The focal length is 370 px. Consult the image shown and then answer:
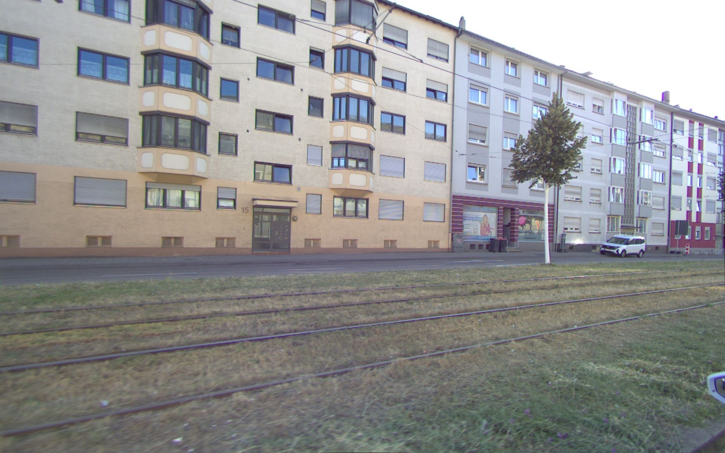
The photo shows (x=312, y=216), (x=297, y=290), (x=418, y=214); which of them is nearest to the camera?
(x=297, y=290)

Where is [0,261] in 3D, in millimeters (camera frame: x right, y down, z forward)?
(-13002, 1104, 13233)

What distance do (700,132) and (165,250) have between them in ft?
191

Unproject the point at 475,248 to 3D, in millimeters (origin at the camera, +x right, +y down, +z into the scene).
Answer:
(8445, 1377, 28333)

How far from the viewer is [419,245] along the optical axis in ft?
85.1

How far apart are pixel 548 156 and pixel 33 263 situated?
68.9ft

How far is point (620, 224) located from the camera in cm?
3782

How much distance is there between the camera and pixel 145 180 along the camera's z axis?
1783cm

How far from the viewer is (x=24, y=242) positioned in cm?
1571

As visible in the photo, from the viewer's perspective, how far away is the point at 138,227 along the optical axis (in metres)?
17.7

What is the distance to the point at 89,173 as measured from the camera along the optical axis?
16780mm

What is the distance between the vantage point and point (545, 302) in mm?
7586

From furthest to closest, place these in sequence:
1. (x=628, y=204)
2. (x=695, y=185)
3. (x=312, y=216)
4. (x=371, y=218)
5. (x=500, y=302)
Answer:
1. (x=695, y=185)
2. (x=628, y=204)
3. (x=371, y=218)
4. (x=312, y=216)
5. (x=500, y=302)

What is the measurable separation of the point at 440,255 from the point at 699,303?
15.5 m

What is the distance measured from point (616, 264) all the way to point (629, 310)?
40.9 feet

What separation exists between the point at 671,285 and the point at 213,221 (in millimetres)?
19028

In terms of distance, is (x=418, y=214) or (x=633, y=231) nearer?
(x=418, y=214)

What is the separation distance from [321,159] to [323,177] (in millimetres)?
1045

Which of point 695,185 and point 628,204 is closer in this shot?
point 628,204

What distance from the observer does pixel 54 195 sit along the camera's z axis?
1617 centimetres

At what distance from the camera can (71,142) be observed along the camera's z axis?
16409 millimetres

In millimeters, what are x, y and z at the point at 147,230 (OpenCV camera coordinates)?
(-10509, 32, 17892)

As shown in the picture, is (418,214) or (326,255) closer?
(326,255)
